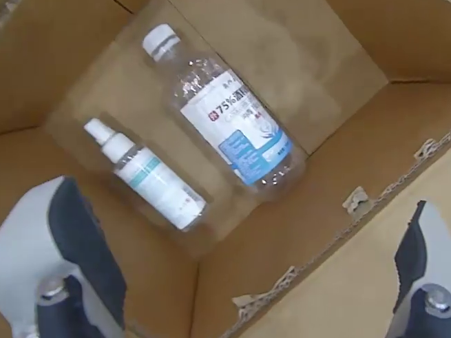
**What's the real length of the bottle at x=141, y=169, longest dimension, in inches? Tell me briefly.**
5.5 inches or so.

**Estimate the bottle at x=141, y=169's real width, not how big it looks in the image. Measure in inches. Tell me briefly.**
About 1.5 inches.

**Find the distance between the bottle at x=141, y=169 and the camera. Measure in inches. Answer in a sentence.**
The camera is 12.2 inches from the bottle at x=141, y=169.

